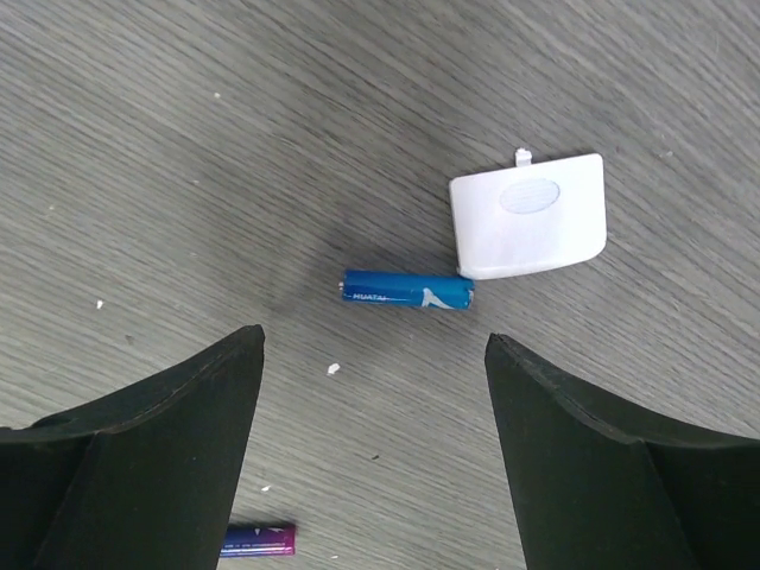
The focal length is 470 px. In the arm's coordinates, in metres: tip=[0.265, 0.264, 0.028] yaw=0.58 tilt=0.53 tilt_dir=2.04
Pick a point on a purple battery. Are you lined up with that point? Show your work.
Purple battery: at (244, 540)
Spot straight below the gripper: (371, 323)
Offset right in the image ~ -0.052 m
Offset up in the image ~ -0.094 m
Image right, in the arm's axes = (cos(yaw), sin(yaw)) = (cos(0.58), sin(0.58)) = (0.836, 0.548)
Image up, in the arm's axes = (-sin(yaw), cos(yaw)) = (-0.548, 0.836)
Move = offset right * image right + offset up * image up = -0.052 * (0.836, 0.548) + (-0.094) * (-0.548, 0.836) = (0.008, -0.107) m
Target = tip + move = (0.265, 0.264) + (0.008, -0.107) = (0.273, 0.157) m
Distance to move = sqrt(0.008**2 + (-0.107)**2) = 0.107 m
Lined up (within 0.02 m)? 0.107 >= 0.02, so no
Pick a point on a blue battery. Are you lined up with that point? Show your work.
Blue battery: at (375, 287)
Spot straight below the gripper: (371, 323)
Offset right in the image ~ 0.001 m
Offset up in the image ~ 0.016 m
Image right, in the arm's axes = (cos(yaw), sin(yaw)) = (cos(0.58), sin(0.58)) = (0.836, 0.548)
Image up, in the arm's axes = (-sin(yaw), cos(yaw)) = (-0.548, 0.836)
Move = offset right * image right + offset up * image up = 0.001 * (0.836, 0.548) + 0.016 * (-0.548, 0.836) = (-0.008, 0.014) m
Target = tip + move = (0.265, 0.264) + (-0.008, 0.014) = (0.257, 0.278) m
Distance to move = sqrt((-0.008)**2 + 0.014**2) = 0.016 m
Lined up (within 0.02 m)? 0.016 < 0.02, so yes
